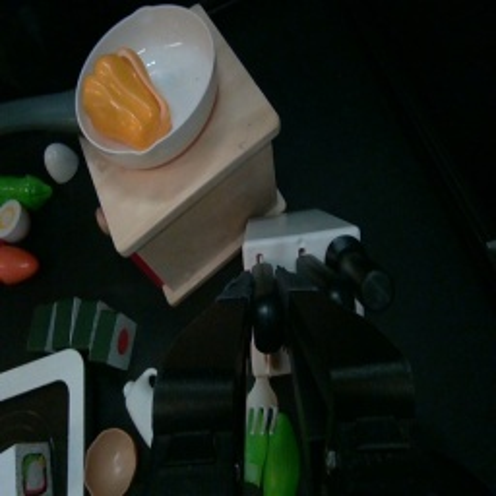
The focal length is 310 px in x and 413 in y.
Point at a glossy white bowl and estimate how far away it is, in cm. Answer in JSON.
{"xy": [183, 68], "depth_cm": 24.0}
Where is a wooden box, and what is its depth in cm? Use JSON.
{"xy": [194, 185], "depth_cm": 22.1}
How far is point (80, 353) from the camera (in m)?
0.282
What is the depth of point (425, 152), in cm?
30.8
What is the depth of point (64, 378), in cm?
27.6
